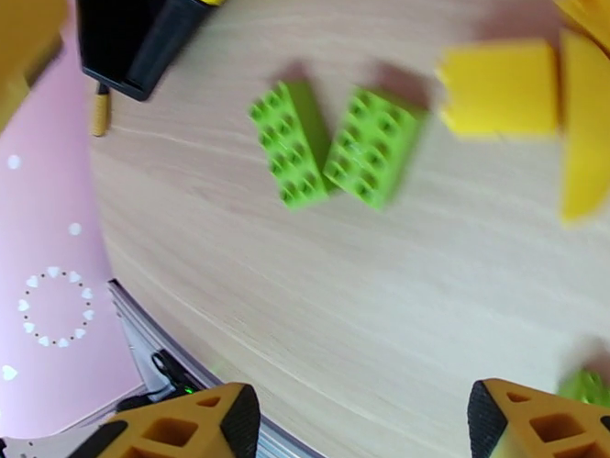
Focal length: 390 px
Question: Reading the photo row by row from the bottom, which of the green lego at (583, 385) or the small green brick at (377, 136) would you reach first?
Answer: the green lego

Question: Coming at the green lego at (583, 385) from the side nearest the gripper: is that from the left or right in the image?
Answer: left

Question: Using screen coordinates where y increases downward, is the dy needed to move a cursor from the small green brick at (377, 136) to the green lego at (583, 385) positive or negative?
Answer: positive

Question: Which way should I push the green lego at (583, 385) to get it closer to the small green brick at (377, 136): left or right, from the camera's view?
Answer: left

